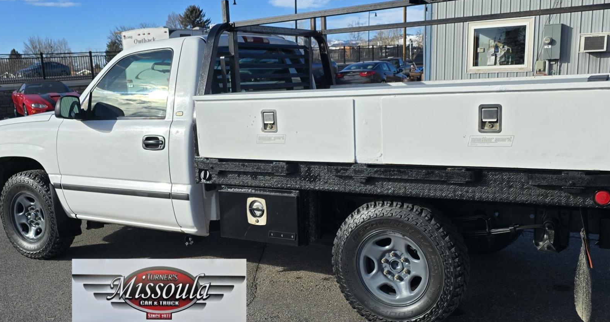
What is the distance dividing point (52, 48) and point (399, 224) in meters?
66.0

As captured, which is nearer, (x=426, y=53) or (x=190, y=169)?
(x=190, y=169)

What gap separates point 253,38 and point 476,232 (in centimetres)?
254

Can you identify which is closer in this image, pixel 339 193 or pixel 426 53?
pixel 339 193

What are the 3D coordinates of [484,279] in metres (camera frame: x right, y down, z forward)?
(1.43, 0.95, 4.48)

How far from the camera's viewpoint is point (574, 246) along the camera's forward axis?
17.1 ft

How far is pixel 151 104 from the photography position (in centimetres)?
444

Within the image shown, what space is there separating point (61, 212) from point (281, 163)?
2463 mm

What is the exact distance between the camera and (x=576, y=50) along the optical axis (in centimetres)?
1285

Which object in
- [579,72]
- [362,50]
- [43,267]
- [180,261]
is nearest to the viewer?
[180,261]

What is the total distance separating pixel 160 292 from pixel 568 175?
90.0 inches

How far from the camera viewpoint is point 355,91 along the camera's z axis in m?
3.41

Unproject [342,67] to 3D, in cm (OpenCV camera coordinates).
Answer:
(199, -496, 2999)

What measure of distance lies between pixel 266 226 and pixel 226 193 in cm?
39

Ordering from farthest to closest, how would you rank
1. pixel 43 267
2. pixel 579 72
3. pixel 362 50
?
pixel 362 50
pixel 579 72
pixel 43 267

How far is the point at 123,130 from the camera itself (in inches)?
176

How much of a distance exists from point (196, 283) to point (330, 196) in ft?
4.31

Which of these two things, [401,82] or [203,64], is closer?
[203,64]

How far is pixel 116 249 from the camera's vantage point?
18.3 feet

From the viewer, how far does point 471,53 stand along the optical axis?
13987 mm

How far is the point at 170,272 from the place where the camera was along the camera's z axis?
10.2 ft

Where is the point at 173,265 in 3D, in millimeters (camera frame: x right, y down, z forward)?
(-721, 573, 3093)

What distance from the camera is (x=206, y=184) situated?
428cm
